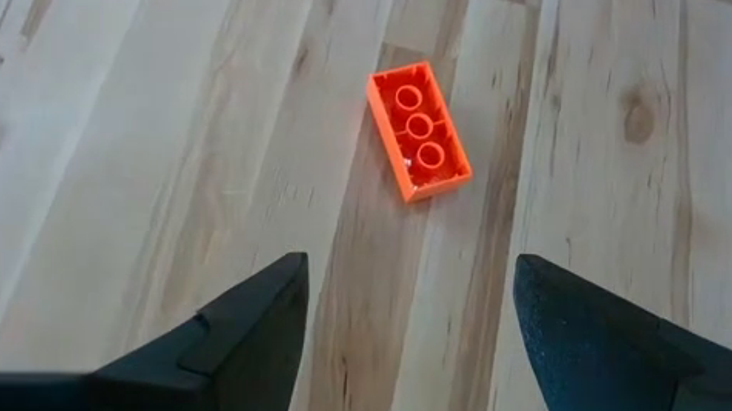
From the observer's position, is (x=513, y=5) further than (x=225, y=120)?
Yes

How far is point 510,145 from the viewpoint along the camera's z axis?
0.886ft

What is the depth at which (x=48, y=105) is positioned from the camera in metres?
0.253

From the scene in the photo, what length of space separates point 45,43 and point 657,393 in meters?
0.306

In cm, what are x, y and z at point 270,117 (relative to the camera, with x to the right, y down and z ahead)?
(-5.0, -4.6, 26.2)

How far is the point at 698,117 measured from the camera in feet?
0.936

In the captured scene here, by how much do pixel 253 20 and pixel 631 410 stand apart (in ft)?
0.867

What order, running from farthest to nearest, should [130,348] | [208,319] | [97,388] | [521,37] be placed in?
[521,37], [130,348], [208,319], [97,388]

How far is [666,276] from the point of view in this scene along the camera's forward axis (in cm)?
25.9

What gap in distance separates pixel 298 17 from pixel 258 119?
0.066m

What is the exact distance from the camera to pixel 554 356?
0.090 m

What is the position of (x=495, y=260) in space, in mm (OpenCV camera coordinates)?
(66, 28, 253)

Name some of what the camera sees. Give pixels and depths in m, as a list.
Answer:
- orange block (419, 131): 0.251 m

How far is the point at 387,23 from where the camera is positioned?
0.283 m

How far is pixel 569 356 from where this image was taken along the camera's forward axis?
0.084 m

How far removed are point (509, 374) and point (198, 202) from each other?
0.173 metres

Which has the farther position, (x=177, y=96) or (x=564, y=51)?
(x=564, y=51)

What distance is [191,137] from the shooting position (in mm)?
255
